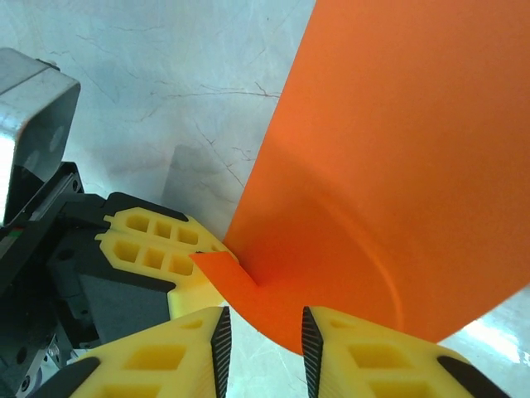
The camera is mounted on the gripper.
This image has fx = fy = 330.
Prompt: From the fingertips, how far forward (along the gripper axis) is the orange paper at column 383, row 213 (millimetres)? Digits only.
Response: 34

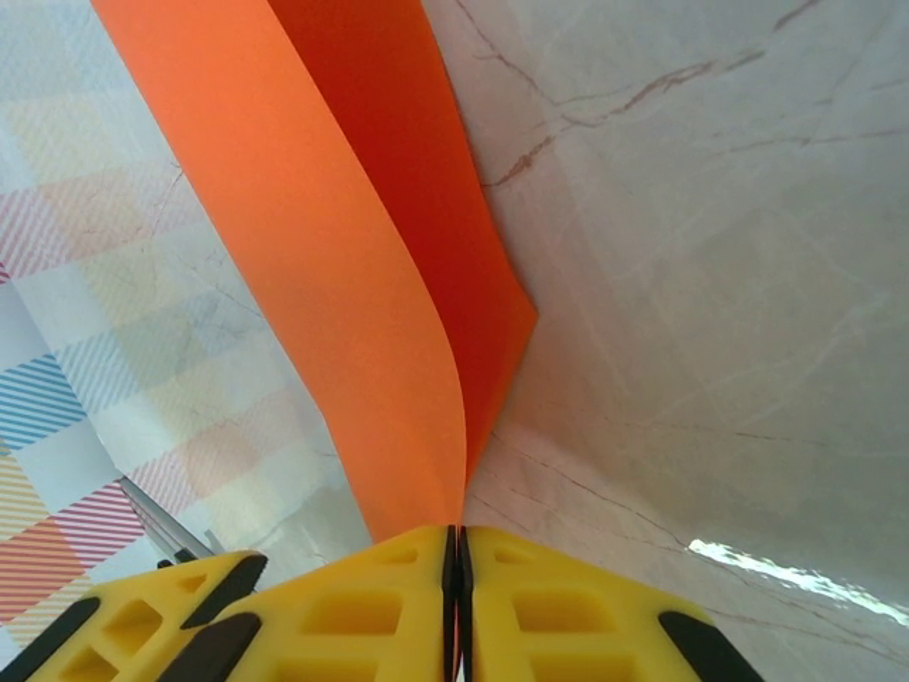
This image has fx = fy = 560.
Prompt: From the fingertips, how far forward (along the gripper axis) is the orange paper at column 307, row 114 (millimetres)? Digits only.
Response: 43

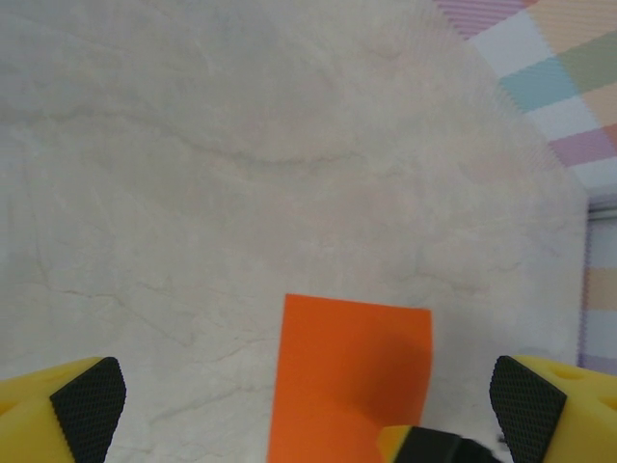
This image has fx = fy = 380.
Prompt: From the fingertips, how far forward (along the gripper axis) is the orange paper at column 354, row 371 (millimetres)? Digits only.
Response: 189

